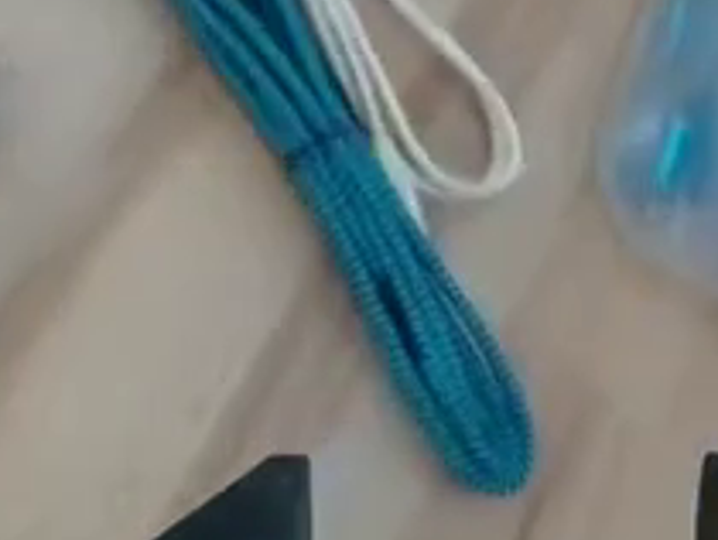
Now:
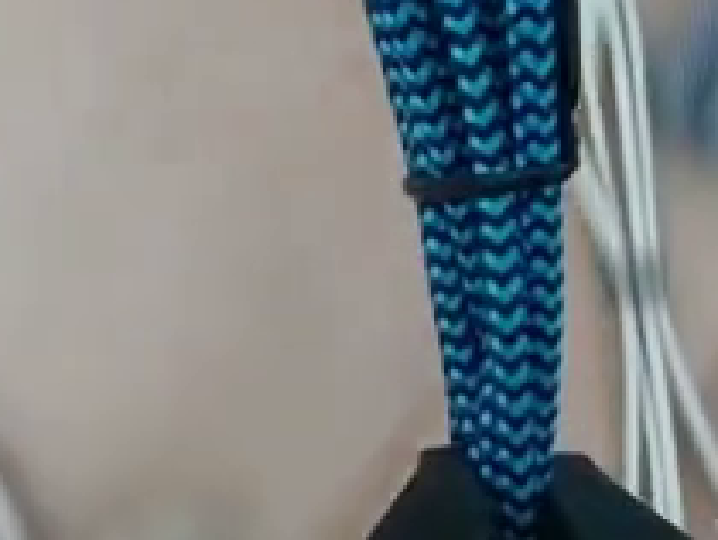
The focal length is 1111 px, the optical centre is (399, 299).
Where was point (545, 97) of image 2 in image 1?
moved
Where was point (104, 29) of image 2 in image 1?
out of view
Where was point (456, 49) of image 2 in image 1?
moved
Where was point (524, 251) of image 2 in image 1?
moved
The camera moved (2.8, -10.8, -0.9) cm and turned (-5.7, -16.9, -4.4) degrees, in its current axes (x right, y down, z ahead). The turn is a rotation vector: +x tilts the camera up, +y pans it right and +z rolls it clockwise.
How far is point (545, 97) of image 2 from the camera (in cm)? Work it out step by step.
Same point in image 1: it moved, so can't triangulate
Depth: about 9.2 cm
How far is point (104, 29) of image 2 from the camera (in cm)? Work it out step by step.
Same point in image 1: out of view, so can't triangulate
Depth: about 23.1 cm
